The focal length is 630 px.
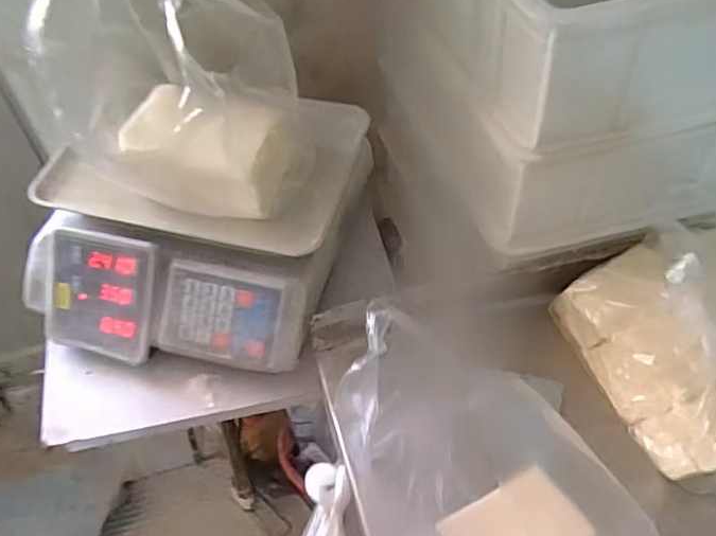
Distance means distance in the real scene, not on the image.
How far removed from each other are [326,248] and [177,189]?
6.51 inches

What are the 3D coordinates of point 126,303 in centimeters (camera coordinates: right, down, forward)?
(-24.9, 3.9, 66.5)

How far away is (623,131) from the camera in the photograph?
57.8 centimetres

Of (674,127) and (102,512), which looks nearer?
(674,127)

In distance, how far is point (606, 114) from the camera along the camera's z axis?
55.8cm

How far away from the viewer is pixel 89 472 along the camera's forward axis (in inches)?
53.60

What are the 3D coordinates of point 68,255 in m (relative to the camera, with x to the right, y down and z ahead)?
(-0.314, -0.013, 0.670)

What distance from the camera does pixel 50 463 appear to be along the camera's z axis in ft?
4.52

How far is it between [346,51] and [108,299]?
475 mm

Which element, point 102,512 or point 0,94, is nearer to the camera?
point 0,94

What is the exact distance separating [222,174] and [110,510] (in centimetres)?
103.7

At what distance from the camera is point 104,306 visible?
2.207ft

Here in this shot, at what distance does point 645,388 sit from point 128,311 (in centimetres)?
51.3

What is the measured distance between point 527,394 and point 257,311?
272 mm

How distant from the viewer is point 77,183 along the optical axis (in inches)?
27.49

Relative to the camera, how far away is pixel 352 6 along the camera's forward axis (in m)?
0.86

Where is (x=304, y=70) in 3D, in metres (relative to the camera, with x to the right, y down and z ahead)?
(-0.078, -0.279, 0.930)

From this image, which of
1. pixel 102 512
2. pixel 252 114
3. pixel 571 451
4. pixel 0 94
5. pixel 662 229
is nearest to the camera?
pixel 571 451

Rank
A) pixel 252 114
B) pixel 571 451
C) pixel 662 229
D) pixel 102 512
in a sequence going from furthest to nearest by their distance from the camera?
1. pixel 102 512
2. pixel 662 229
3. pixel 252 114
4. pixel 571 451

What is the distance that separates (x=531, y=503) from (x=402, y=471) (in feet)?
0.37

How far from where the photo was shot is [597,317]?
60.1cm

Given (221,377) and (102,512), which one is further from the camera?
(102,512)

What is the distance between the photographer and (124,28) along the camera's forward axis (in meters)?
0.66
